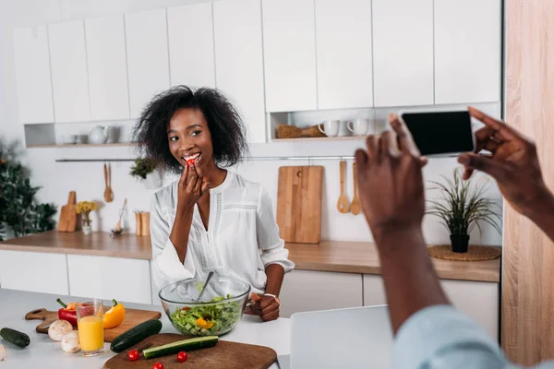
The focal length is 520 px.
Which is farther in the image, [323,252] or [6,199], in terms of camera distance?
[6,199]

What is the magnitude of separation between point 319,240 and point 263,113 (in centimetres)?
85

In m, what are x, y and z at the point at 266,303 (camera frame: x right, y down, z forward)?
(-0.03, 0.37, 1.62)

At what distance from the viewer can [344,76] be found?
9.11 feet

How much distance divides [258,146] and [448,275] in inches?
57.5

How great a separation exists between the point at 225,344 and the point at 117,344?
284mm

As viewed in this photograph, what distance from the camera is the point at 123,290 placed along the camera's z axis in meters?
3.17

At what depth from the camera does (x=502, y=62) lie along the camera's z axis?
2590mm

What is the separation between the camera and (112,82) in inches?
130

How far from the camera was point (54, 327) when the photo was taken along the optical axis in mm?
1500

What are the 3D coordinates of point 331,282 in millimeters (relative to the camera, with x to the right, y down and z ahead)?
(285, 510, 2682)

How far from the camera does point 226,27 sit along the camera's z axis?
117 inches

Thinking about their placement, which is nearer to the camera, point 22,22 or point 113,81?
point 113,81

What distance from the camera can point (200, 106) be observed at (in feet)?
6.61

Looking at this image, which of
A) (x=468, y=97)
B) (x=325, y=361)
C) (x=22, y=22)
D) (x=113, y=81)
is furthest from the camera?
(x=22, y=22)

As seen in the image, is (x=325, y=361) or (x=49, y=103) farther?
(x=49, y=103)

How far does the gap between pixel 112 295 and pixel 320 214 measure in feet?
4.53

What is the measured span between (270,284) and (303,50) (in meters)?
1.42

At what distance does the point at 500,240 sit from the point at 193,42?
6.89 feet

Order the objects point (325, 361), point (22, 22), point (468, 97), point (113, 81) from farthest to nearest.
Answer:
1. point (22, 22)
2. point (113, 81)
3. point (468, 97)
4. point (325, 361)

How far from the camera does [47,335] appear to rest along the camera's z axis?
5.17ft

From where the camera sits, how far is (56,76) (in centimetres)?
350

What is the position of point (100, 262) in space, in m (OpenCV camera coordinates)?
(-1.10, 0.48, 3.21)
